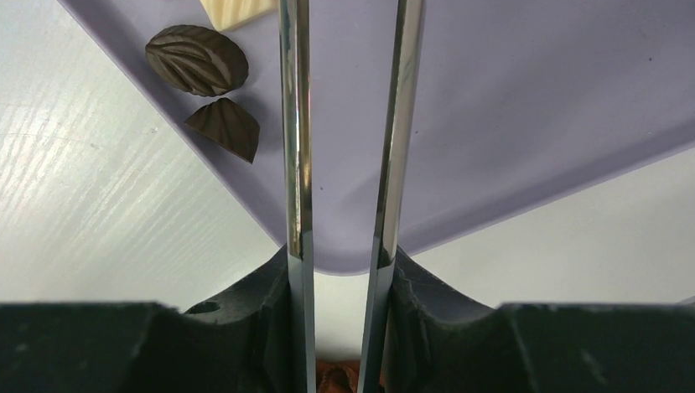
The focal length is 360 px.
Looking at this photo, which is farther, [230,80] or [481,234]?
[481,234]

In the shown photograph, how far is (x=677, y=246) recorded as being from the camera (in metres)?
0.190

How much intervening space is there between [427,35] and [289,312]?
11.0cm

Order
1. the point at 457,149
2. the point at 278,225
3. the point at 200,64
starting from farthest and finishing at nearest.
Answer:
1. the point at 278,225
2. the point at 457,149
3. the point at 200,64

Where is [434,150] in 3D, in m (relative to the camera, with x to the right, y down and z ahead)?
(0.039, -0.021, 0.162)

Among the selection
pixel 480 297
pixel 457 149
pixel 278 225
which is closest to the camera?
pixel 457 149

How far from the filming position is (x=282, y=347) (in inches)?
2.90

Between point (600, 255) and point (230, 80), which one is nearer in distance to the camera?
point (230, 80)

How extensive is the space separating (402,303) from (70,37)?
16.5 centimetres

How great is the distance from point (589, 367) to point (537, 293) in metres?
0.210

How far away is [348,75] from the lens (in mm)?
146

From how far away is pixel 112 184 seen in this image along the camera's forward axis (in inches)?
7.24

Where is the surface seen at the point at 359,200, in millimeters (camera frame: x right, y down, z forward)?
(6, 2, 179)

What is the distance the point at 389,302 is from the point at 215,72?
0.103 meters

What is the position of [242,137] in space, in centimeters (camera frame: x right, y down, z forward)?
(-4.1, -2.3, 14.1)

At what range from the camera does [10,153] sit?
0.578 ft

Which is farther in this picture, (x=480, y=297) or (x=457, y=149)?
(x=480, y=297)

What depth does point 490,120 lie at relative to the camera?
0.153 metres

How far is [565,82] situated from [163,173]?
18.5 cm

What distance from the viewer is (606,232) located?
0.612 ft

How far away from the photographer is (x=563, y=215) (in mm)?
182

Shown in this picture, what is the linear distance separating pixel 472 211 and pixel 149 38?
159mm

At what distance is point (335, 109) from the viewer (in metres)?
0.154
